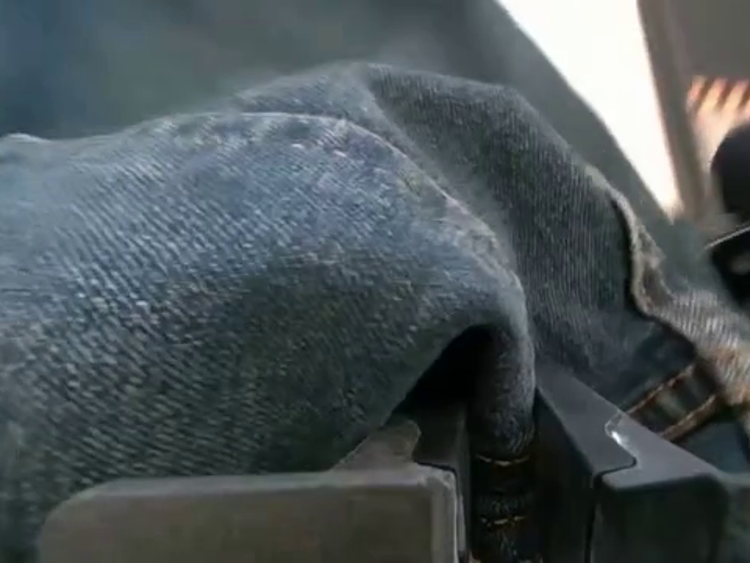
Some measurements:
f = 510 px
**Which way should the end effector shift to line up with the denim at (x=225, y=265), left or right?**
left

